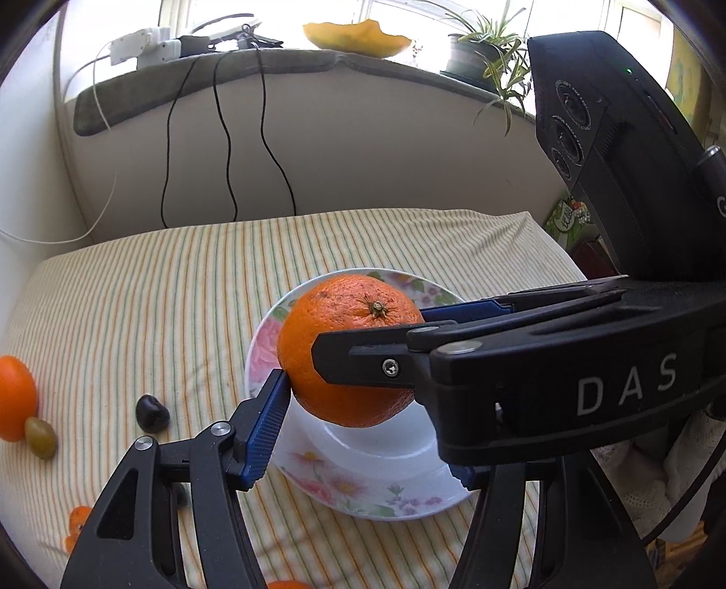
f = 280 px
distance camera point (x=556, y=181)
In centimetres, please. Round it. 59 cm
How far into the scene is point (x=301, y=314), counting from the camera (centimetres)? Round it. 13 cm
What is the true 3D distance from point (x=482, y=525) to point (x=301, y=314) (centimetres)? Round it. 11 cm
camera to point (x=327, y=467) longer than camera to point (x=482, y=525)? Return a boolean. true
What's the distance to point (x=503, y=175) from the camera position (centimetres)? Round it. 54 cm
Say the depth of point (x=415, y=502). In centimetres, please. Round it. 12 cm
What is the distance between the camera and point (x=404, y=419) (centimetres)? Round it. 17 cm
